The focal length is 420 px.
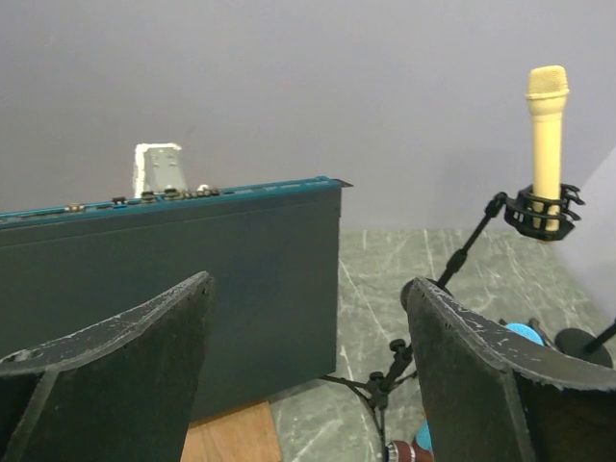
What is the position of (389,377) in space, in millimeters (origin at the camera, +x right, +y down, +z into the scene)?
(110, 197, 550)

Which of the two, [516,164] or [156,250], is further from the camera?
[516,164]

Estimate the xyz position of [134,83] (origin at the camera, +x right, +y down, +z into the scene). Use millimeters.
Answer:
(-249, -212, 608)

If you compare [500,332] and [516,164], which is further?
[516,164]

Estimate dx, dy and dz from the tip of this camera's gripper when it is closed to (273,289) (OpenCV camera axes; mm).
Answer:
(-44, 55, 380)

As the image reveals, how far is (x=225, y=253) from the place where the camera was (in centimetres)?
48.7

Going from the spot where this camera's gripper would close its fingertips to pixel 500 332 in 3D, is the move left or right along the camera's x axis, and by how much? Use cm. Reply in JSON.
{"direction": "right", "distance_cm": 4.2}

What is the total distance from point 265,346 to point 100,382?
0.489 meters

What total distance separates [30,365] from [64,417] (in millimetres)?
11

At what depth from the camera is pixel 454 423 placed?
9.4 centimetres

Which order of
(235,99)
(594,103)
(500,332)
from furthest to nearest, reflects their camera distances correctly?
(594,103), (235,99), (500,332)

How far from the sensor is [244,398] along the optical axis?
0.558 metres

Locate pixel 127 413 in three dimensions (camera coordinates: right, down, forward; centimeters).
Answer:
(-3.6, 3.7, 8.5)

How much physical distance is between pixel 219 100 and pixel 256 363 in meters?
0.395

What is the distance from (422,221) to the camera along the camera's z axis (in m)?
0.932

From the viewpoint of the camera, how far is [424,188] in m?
0.864

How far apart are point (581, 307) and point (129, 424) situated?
100.9 cm

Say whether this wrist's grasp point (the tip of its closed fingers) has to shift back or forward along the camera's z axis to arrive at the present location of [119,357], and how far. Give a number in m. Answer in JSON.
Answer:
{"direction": "back", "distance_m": 0.068}

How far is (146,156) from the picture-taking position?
0.520 meters

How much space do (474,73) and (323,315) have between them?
1.582 feet

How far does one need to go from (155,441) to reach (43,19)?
61.0 cm

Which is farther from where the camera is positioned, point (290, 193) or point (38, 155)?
point (38, 155)

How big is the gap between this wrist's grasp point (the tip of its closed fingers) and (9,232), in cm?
34.9

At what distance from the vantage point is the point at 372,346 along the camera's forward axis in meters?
0.699

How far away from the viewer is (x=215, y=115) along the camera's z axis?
667 millimetres

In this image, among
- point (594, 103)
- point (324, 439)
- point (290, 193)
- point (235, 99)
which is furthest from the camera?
point (594, 103)

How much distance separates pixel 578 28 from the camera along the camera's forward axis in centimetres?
66.7
